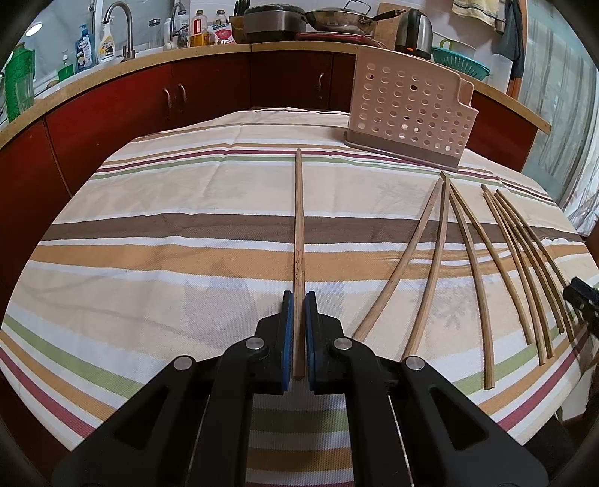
Compare point column 127, row 100 with point column 454, row 360: which one is closer to the camera? Format: JSON
Answer:
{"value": "point column 454, row 360"}
what is distance of point column 462, row 209 to the camera
I need it in cm. Format: JSON
Answer:
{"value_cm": 21.6}
10 centimeters — is point column 405, row 131 closer than that to the camera? Format: JSON
Answer:
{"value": false}
Point column 189, row 328 is less than 30 centimeters from camera, true? Format: JSON
Answer:
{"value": true}
Give the depth of point column 314, row 339 relative to the camera. I need it in cm. Format: JSON
Answer:
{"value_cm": 7.9}
Please compute the straight-line distance between point column 462, row 209 and point column 127, row 100. I need it in cm. Format: JSON
Answer:
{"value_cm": 75.9}
Give the depth of point column 394, row 253 relative to the camera. I need it in cm. Format: JSON
Answer:
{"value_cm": 16.4}
